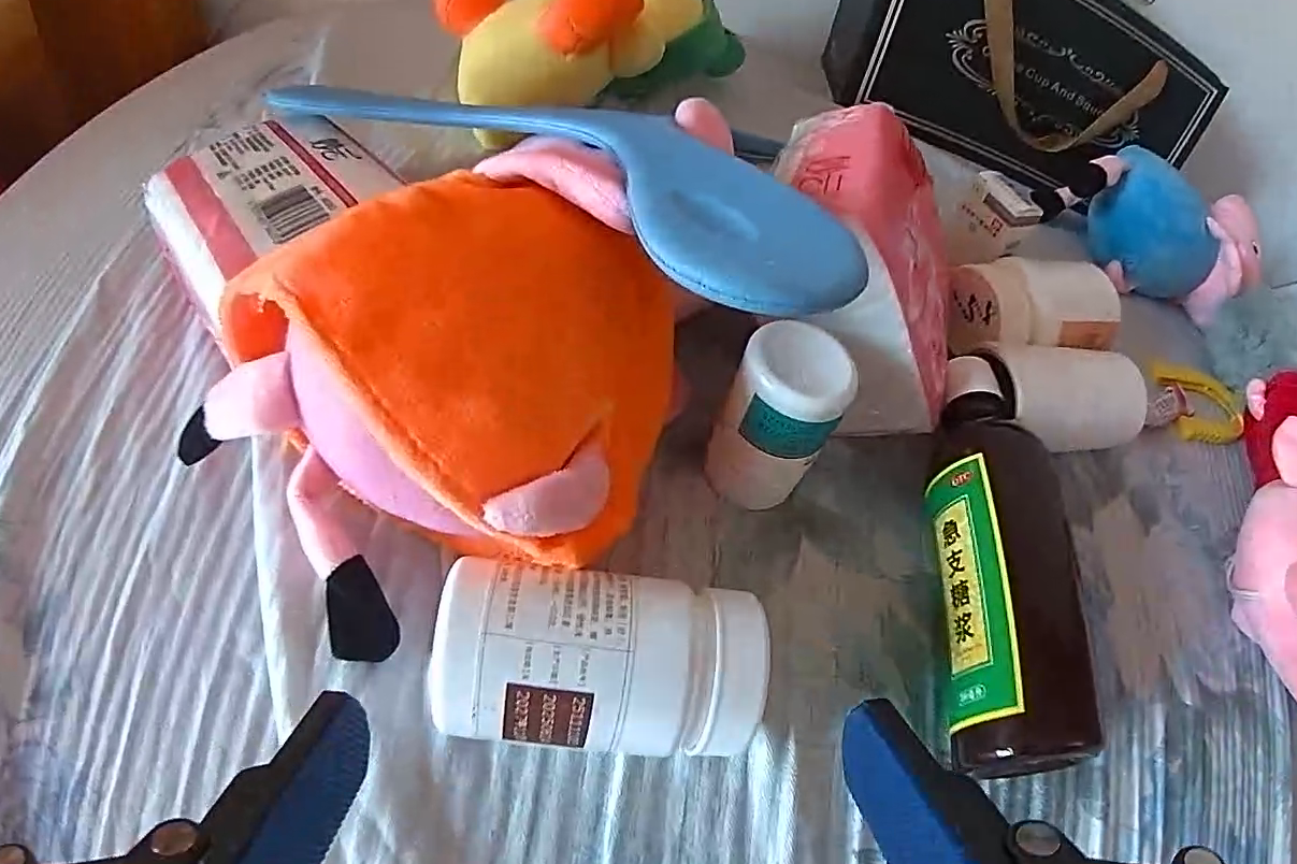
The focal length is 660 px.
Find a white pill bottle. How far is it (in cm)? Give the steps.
Location: (597, 656)
Endpoints: (432, 645), (769, 682)
Span in pixels = √((769 − 432)² + (682 − 645)²) = 339 px
Actual span ≈ 7.6 cm
Depth = focal length × actual span ÷ span in pixels = 660 × 7.6 ÷ 339 = 14.8 cm
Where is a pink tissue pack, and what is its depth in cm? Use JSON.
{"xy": [882, 271], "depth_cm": 17.0}
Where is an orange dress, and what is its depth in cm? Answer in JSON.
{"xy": [442, 365], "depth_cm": 13.8}
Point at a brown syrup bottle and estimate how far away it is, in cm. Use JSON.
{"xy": [1011, 580], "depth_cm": 16.5}
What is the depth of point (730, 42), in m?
0.326
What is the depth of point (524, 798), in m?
0.167
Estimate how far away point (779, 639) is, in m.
0.196
